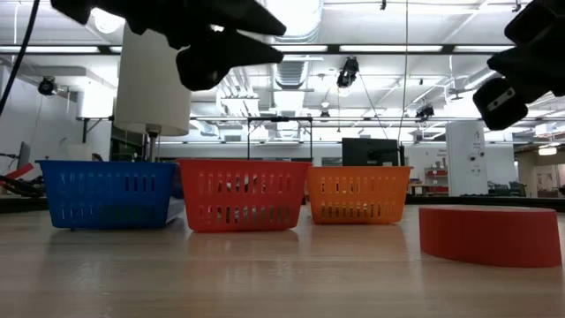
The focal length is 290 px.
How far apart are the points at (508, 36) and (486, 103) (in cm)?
8.3
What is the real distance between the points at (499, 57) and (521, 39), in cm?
10.7
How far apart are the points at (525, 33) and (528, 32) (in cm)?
0.3
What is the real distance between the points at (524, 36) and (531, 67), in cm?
9.6
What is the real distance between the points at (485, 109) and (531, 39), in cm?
9.0
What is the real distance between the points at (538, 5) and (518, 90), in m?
0.095
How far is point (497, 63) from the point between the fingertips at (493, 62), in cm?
0.5
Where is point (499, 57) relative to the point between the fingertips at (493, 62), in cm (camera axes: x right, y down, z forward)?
0.2, -0.3, -0.4
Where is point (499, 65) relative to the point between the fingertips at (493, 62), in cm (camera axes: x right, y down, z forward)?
0.3, 0.5, -0.4
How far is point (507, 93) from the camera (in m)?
0.353
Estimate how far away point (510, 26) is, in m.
0.352
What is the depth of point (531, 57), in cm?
27.8
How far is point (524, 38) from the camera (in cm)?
34.2
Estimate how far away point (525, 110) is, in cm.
34.4
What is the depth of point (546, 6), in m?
0.316
